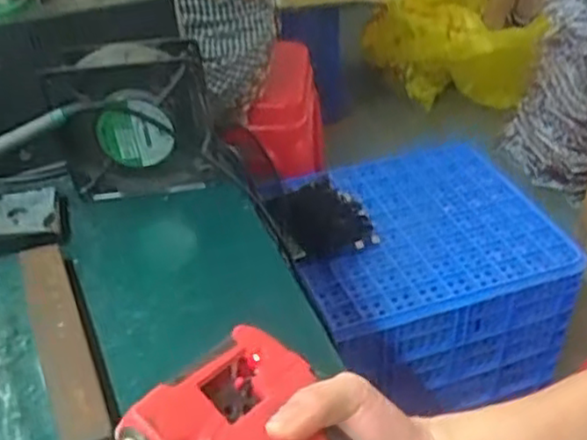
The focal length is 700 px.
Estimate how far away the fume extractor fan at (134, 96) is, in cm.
56.7
